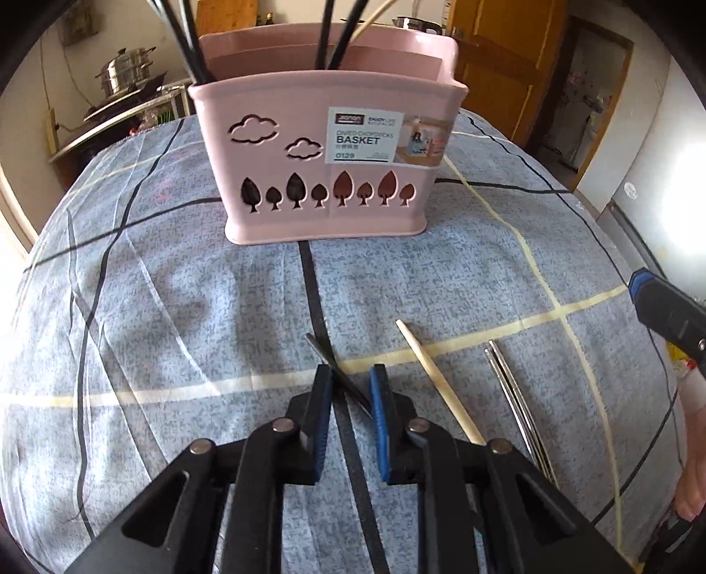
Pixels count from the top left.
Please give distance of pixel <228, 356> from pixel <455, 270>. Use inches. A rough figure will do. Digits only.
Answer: 6
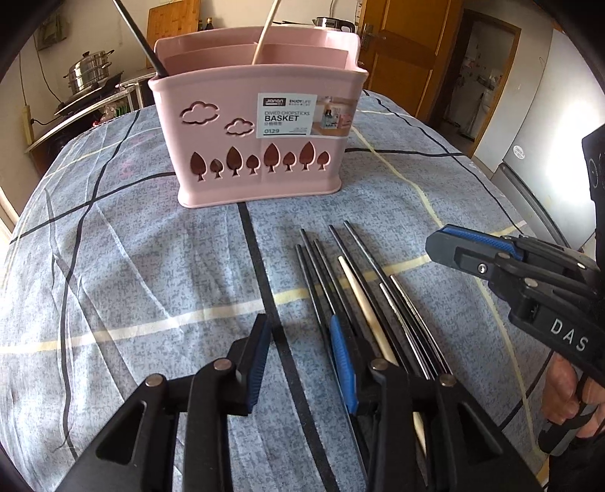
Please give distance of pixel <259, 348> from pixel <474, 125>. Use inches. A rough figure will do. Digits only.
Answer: 167
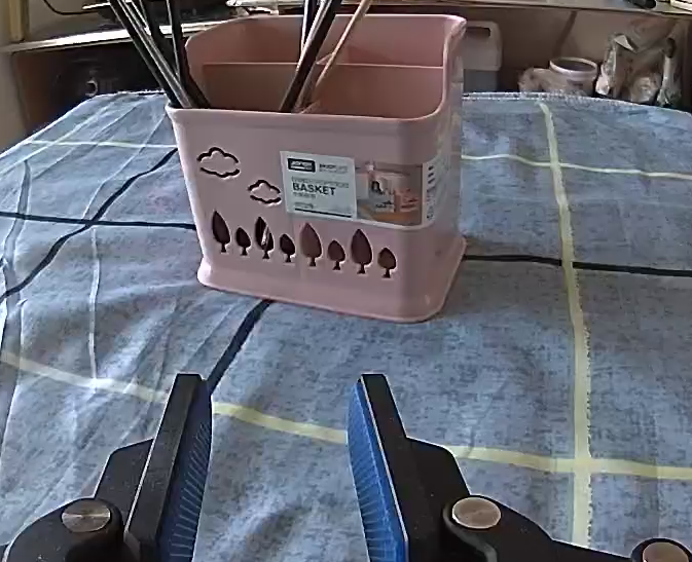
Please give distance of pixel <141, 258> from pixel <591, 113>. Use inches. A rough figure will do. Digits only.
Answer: 17
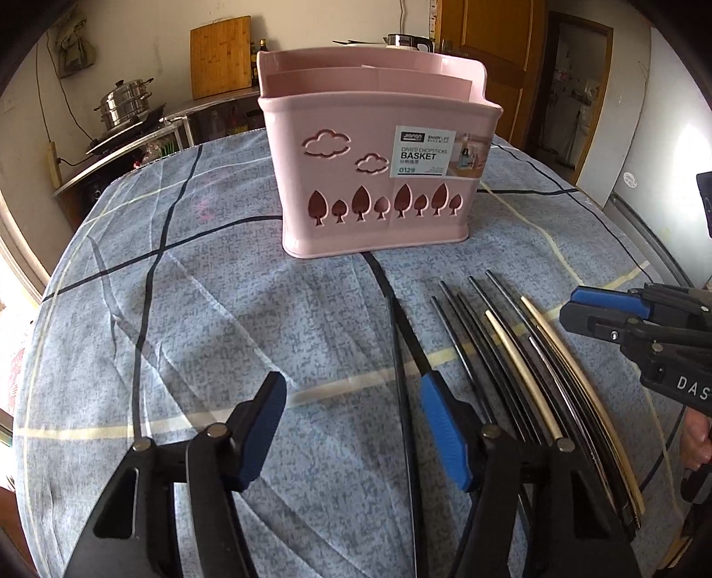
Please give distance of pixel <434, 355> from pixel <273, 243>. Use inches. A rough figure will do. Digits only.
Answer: 5
